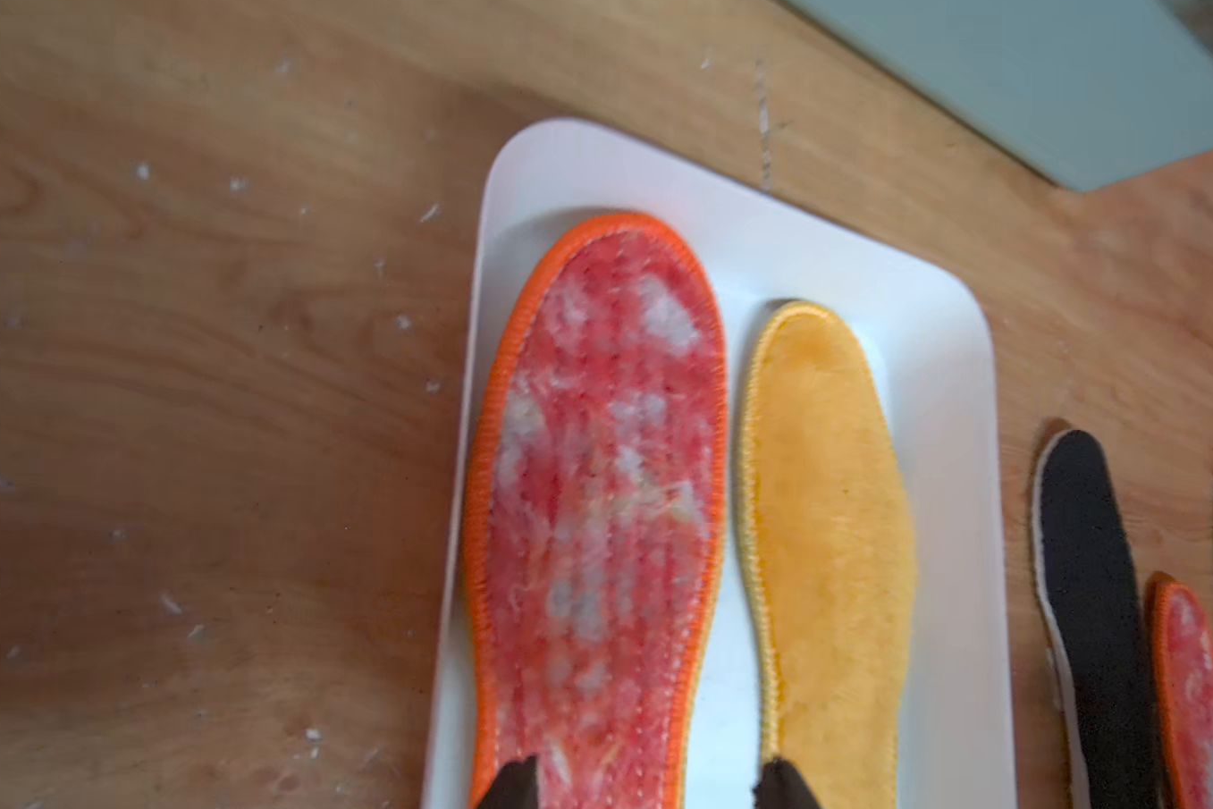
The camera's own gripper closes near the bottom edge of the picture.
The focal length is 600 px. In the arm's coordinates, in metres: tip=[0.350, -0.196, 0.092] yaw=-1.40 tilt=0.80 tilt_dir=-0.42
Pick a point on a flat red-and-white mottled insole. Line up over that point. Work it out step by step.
Flat red-and-white mottled insole: at (609, 486)
Where the gripper would land: (521, 712)
Error right in the picture: about 0.021 m
Error up in the picture: about 0.052 m
Picture right, in the arm's axes = (cos(yaw), sin(yaw)) = (cos(-1.40), sin(-1.40)) = (0.170, -0.985)
Picture up, in the arm's axes = (-sin(yaw), cos(yaw)) = (0.985, 0.170)
Move = error right * picture right + error up * picture up = 0.021 * (0.170, -0.985) + 0.052 * (0.985, 0.170) = (0.055, -0.012) m
Goal = tip + move = (0.350, -0.196) + (0.055, -0.012) = (0.405, -0.208) m
Length of the move = sqrt(0.055^2 + (-0.012)^2) = 0.056 m
Lined up to begin with (within 0.02 m)? 0.056 >= 0.02, so no
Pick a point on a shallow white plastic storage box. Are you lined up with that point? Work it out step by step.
Shallow white plastic storage box: at (970, 375)
Where the gripper would land: (521, 712)
Error right in the picture: about 0.161 m
Error up in the picture: about 0.096 m
Picture right, in the arm's axes = (cos(yaw), sin(yaw)) = (cos(-1.40), sin(-1.40)) = (0.170, -0.985)
Picture up, in the arm's axes = (-sin(yaw), cos(yaw)) = (0.985, 0.170)
Move = error right * picture right + error up * picture up = 0.161 * (0.170, -0.985) + 0.096 * (0.985, 0.170) = (0.122, -0.142) m
Goal = tip + move = (0.350, -0.196) + (0.122, -0.142) = (0.472, -0.338) m
Length of the move = sqrt(0.122^2 + (-0.142)^2) = 0.187 m
Lined up (within 0.02 m)? 0.187 >= 0.02, so no
